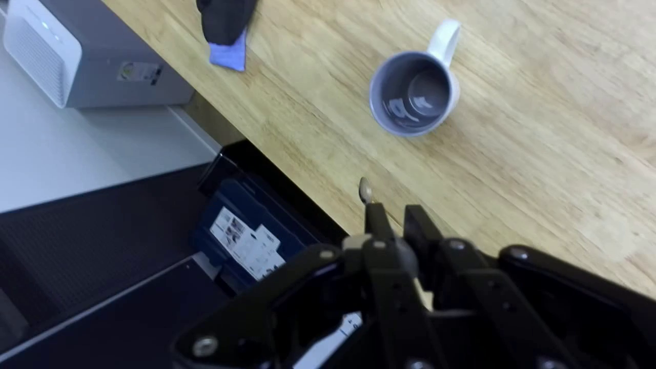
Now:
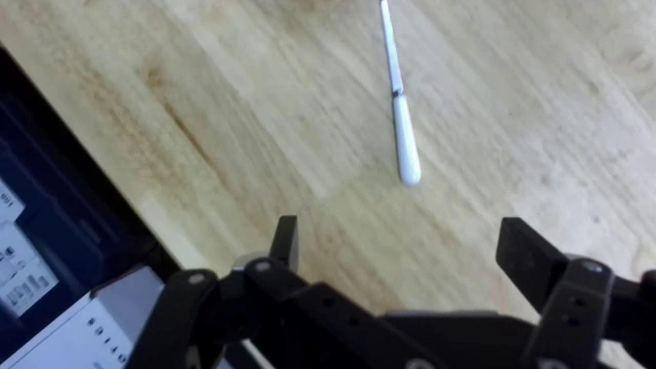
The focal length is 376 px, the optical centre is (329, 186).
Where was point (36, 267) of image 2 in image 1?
hidden
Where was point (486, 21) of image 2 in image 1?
[542, 135]
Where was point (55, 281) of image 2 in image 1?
hidden
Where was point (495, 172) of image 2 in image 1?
[564, 214]
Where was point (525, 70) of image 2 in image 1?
[572, 157]
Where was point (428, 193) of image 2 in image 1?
[525, 229]
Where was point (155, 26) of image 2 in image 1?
[362, 164]
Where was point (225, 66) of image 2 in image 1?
[400, 178]
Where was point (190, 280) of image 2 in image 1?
on the gripper
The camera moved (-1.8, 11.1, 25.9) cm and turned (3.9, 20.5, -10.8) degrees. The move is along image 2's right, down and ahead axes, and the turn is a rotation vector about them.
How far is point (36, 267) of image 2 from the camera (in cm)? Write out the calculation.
Match in image 1: hidden, so can't triangulate
Estimated depth ≈ 56.0 cm
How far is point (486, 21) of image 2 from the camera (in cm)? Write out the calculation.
Match in image 1: (542, 135)
Lens distortion: small
With the camera's turn undone = (542, 135) rotated by (-3.9, -20.5, 10.8) degrees = (392, 189)
Shift in y = 189 - 21 = 168 px
Pixels from centre = 189 - 186 = 3 px
Depth = (focal length * move down - pixels from centre * move ahead) / shift = (376 * 11.1 - 3 * 25.9) / 168 = (4173.6 - 77.7) / 168 = 4095.9 / 168 = 24.4 cm
